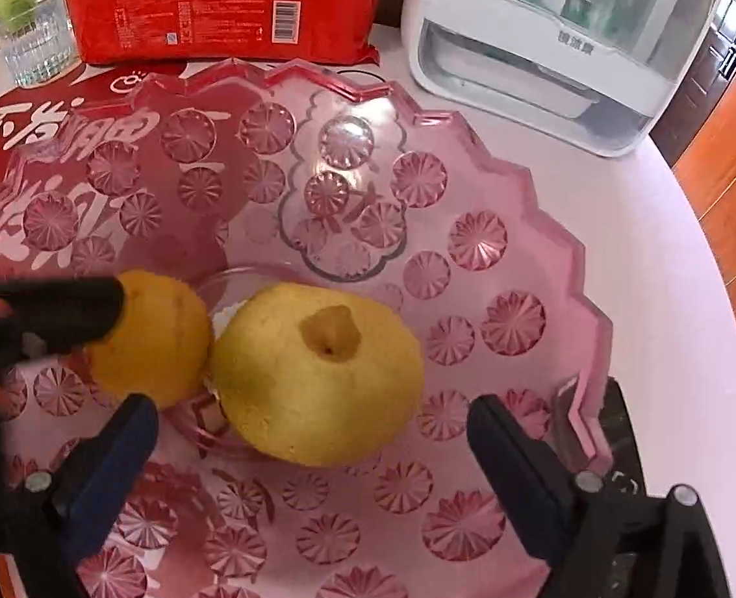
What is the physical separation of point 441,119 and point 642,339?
8.07 inches

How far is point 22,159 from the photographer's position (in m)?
0.12

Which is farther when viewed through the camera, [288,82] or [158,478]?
[288,82]

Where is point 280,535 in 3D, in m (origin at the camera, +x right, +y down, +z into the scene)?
(-0.029, 0.089, 0.126)

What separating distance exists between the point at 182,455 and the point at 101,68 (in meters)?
0.36

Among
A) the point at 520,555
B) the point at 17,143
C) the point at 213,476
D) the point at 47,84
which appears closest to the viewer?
the point at 520,555

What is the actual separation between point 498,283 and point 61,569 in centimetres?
18.0

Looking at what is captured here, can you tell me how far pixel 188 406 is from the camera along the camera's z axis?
0.16m

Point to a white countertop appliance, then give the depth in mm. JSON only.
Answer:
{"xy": [558, 1], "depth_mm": 216}

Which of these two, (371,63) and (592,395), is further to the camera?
(371,63)

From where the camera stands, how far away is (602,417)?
183 millimetres

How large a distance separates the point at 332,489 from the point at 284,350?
0.222 ft

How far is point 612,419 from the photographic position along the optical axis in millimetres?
183

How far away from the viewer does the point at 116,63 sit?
0.914ft

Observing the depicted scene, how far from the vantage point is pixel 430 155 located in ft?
0.63

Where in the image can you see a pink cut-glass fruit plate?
[525, 202]

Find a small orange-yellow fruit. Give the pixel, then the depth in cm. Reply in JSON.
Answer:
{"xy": [152, 339], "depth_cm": 12.0}

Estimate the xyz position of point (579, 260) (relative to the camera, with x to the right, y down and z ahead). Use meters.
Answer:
(0.092, -0.015, 0.154)

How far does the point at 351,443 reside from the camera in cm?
11.5

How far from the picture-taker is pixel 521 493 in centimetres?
8.0
